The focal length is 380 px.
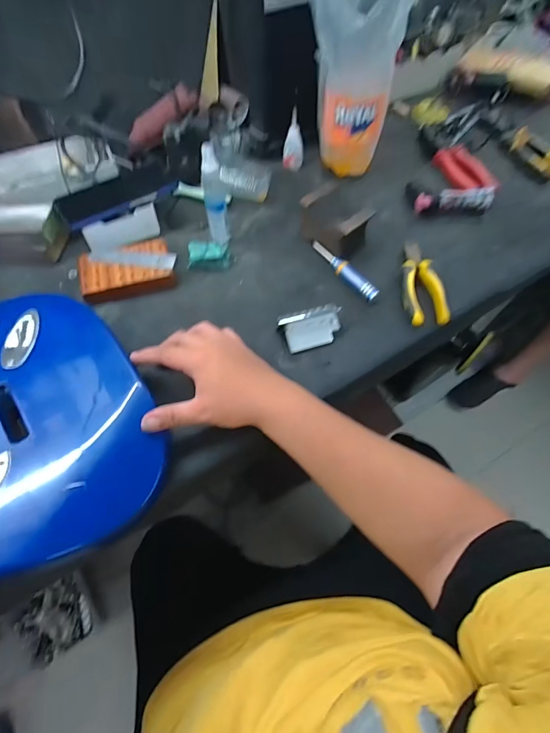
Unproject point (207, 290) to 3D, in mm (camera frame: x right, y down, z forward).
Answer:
(-94, -107, 541)

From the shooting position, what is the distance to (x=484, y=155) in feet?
2.273

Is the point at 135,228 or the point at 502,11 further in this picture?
the point at 502,11

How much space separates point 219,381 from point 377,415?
87.8 cm

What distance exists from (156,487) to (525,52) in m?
1.138

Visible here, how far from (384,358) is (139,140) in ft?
1.759

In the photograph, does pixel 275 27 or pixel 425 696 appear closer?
pixel 425 696

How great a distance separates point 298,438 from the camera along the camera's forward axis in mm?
396

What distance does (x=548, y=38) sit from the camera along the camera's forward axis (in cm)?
82.2

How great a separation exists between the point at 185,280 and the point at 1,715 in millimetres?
1116

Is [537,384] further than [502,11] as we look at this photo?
Yes

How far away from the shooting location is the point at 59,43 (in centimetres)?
55.8

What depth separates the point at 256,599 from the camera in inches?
26.00

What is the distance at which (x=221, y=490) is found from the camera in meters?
1.059

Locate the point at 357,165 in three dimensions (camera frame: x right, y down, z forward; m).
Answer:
(0.144, -0.347, 0.665)

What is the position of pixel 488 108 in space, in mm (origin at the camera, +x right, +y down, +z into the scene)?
(419, -503, 747)

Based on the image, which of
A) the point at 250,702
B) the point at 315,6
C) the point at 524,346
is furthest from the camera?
the point at 524,346

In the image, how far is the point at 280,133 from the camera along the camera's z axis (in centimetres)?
65.6

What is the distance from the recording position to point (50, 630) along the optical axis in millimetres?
882

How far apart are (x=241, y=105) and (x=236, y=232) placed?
0.232 metres

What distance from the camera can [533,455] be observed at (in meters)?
1.377

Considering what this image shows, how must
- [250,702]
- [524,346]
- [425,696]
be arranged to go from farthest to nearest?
[524,346]
[250,702]
[425,696]

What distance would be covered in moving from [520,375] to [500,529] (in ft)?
3.423
